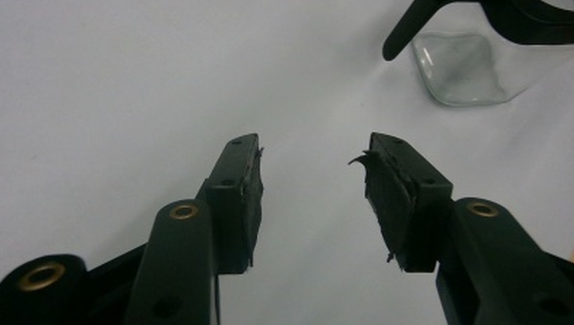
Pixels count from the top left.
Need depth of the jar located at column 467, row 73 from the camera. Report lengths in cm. 24.3 centimetres
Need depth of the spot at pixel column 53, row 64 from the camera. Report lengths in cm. 20.1 centimetres
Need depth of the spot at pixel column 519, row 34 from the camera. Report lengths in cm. 15.8 centimetres
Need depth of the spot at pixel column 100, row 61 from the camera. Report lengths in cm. 20.6 centimetres
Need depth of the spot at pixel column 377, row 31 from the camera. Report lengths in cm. 24.9 centimetres
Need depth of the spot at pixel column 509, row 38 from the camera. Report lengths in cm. 16.2 centimetres
